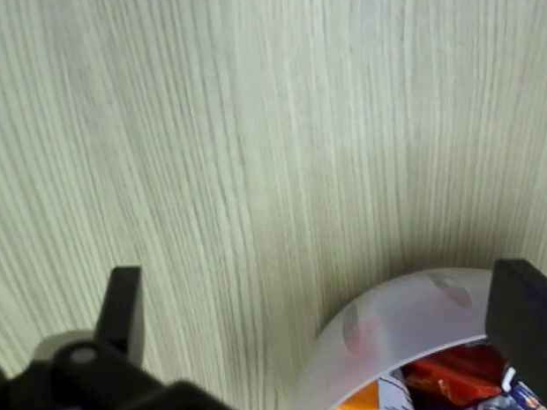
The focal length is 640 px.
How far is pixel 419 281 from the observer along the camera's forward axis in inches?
14.09

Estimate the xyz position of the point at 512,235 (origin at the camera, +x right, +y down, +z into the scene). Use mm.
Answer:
(142, 19, 408)

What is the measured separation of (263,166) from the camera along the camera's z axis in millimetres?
340

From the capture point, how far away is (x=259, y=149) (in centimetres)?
33.3

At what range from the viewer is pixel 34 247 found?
341mm

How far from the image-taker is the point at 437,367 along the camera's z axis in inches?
13.79

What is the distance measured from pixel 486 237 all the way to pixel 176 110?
0.21 m

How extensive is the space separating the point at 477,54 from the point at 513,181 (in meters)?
0.09

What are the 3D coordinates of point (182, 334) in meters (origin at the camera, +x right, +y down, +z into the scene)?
(-0.059, 0.083, 0.406)

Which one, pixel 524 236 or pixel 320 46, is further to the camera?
pixel 524 236

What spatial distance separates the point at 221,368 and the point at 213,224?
4.95 inches

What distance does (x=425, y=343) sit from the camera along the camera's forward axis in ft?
1.03

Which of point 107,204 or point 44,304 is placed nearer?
point 107,204

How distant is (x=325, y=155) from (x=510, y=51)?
0.328 ft

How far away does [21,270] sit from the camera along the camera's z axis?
0.35 m

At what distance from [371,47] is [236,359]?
0.23 m

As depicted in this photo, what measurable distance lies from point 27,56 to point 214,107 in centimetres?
9.0

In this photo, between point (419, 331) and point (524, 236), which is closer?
point (419, 331)

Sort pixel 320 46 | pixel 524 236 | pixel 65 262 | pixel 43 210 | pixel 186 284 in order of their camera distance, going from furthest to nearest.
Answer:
1. pixel 524 236
2. pixel 186 284
3. pixel 65 262
4. pixel 43 210
5. pixel 320 46

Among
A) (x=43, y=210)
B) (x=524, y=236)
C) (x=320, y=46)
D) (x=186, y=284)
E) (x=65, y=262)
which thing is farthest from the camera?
(x=524, y=236)

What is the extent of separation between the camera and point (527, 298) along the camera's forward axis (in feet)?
0.48

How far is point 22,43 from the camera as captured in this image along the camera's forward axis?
27.4cm

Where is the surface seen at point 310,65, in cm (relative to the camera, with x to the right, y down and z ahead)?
(1.7, -6.6, 31.1)
